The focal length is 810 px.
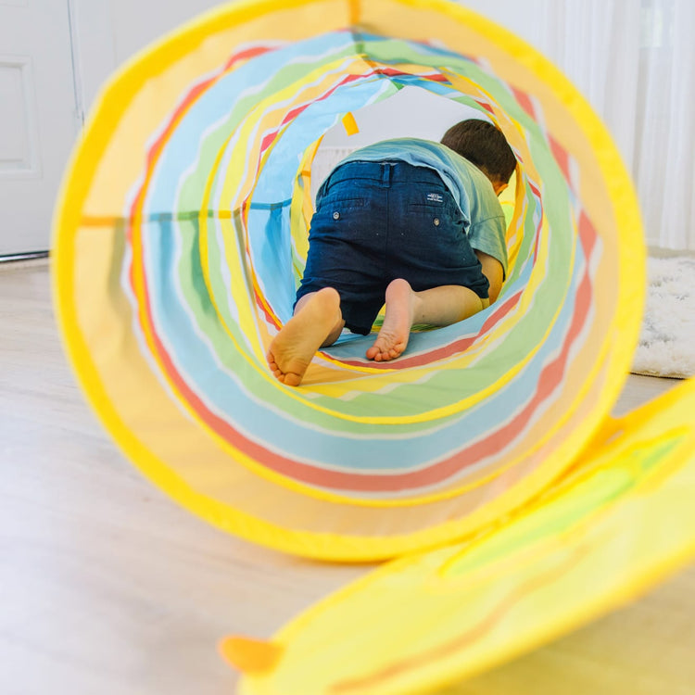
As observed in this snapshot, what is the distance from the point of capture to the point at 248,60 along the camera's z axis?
0.84 meters

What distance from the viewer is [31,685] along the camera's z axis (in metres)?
0.63

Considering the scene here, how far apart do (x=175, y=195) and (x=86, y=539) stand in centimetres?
44

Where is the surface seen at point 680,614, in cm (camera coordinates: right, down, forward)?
(30, 24, 73)

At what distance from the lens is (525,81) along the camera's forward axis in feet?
2.58

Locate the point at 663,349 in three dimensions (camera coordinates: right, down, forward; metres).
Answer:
(0.62, 0.00, 1.57)

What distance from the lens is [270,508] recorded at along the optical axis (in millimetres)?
864

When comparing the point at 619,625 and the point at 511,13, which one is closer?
the point at 619,625

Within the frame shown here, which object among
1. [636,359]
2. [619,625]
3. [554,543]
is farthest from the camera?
[636,359]

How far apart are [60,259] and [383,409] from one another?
61cm

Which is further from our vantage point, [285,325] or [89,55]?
[89,55]

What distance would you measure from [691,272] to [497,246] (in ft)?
3.16

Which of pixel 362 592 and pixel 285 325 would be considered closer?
pixel 362 592

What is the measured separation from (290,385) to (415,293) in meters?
0.40

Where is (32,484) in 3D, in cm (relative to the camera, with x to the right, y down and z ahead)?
(-40, 17, 102)

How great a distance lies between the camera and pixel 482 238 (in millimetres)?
1726

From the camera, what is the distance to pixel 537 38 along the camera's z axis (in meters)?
3.46

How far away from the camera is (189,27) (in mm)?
709

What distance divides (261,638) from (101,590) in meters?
0.18

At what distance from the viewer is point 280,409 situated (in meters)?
1.13

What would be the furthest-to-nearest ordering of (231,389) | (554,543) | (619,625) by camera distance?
(231,389) > (619,625) > (554,543)

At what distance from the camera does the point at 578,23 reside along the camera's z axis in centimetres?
332

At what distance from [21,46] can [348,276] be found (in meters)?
2.07
